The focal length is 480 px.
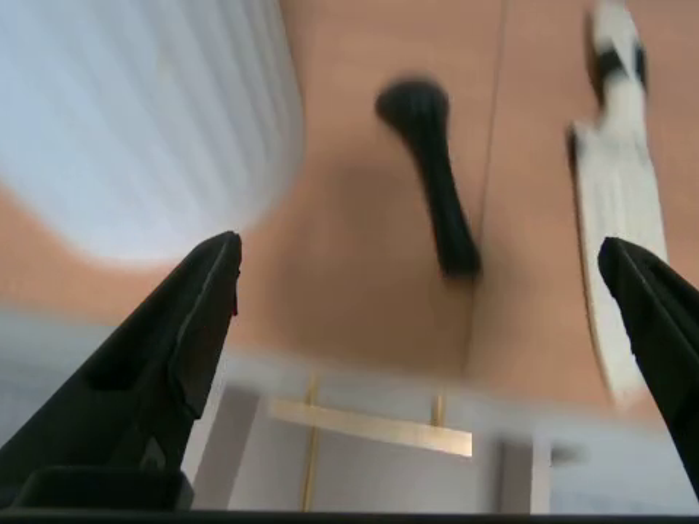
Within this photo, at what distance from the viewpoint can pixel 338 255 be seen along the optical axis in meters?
0.240

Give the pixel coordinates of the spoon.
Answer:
(437,184)

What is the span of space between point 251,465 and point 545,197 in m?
0.454

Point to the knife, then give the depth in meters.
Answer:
[624, 219], 0.231 meters

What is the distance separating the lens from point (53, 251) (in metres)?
0.247

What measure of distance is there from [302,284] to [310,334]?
26 millimetres

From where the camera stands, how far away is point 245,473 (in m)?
0.547

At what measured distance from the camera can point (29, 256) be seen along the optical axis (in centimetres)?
24.6

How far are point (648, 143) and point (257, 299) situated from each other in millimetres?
243

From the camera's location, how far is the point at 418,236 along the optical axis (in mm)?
244

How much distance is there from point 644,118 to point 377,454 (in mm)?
434

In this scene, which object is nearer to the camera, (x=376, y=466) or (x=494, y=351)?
(x=494, y=351)

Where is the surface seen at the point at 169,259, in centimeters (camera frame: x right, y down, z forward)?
(-8.9, -0.1, 24.7)

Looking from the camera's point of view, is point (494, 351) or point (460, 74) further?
point (460, 74)

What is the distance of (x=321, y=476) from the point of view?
0.539 m

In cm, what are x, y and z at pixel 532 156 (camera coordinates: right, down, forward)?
(10.6, -6.1, 26.8)

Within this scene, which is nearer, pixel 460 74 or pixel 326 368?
pixel 326 368

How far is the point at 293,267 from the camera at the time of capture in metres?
0.238

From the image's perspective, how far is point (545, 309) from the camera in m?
0.220
